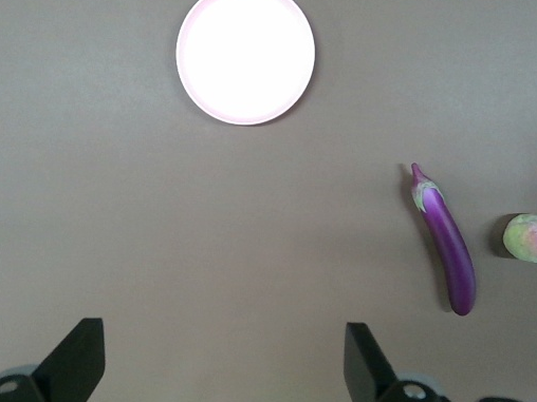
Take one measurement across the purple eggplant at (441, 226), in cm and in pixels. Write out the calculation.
Actual size ≈ 22.9 cm
Edge pixels: (421, 170), (471, 310)
Apparent size = √((471 - 421)² + (310 - 170)²) = 149 px
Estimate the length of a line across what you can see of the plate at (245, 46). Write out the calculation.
Actual size ≈ 19.7 cm
Edge pixels: (177, 53), (314, 53)
Apparent size = 314 - 177 = 137 px
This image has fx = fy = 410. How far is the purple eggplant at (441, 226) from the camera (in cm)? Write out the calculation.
Distance = focal length × actual size / apparent size = 410 × 22.9 / 149 = 63.0 cm
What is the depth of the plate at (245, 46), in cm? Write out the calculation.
Distance = focal length × actual size / apparent size = 410 × 19.7 / 137 = 59.0 cm
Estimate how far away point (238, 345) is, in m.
0.684
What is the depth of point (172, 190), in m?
0.647
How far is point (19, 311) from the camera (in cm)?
69.3
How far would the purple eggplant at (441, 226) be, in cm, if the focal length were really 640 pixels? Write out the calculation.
Distance = focal length × actual size / apparent size = 640 × 22.9 / 149 = 98.4 cm
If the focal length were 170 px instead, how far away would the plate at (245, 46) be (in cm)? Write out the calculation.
Distance = focal length × actual size / apparent size = 170 × 19.7 / 137 = 24.4 cm
